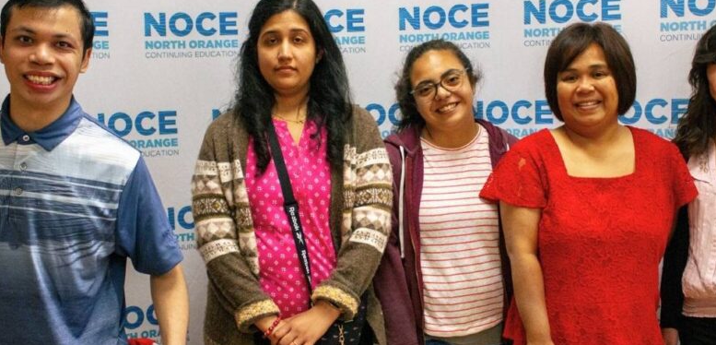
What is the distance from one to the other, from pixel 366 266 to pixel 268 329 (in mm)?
315

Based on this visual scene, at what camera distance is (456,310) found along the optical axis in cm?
208

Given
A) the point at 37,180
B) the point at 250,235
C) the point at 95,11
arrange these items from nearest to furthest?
the point at 37,180
the point at 250,235
the point at 95,11

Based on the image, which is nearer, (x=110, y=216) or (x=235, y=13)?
(x=110, y=216)

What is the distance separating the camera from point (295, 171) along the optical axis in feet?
6.44

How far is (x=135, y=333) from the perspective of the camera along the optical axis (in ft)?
9.10

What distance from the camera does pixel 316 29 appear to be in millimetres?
2070

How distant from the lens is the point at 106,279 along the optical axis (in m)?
1.62

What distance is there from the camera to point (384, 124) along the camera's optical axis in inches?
110

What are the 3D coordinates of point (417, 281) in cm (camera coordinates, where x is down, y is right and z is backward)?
(33, 18, -210)

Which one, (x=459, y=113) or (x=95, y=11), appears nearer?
(x=459, y=113)

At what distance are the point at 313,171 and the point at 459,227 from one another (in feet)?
1.54

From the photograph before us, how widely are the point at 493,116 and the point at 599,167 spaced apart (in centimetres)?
91

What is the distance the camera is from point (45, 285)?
1520 mm

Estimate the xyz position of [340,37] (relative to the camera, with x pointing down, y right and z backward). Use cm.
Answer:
(-53, -7, -275)

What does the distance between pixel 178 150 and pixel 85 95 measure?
398 millimetres

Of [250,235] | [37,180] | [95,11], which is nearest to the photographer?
[37,180]

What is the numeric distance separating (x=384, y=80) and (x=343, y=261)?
1.07 meters

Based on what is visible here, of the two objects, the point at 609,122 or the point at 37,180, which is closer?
the point at 37,180

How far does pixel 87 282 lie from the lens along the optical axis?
1.56 meters

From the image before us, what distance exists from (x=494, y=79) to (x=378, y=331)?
1245 millimetres

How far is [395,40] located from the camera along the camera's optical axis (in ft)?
9.04

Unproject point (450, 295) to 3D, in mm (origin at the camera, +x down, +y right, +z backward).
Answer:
(371, 278, -2076)
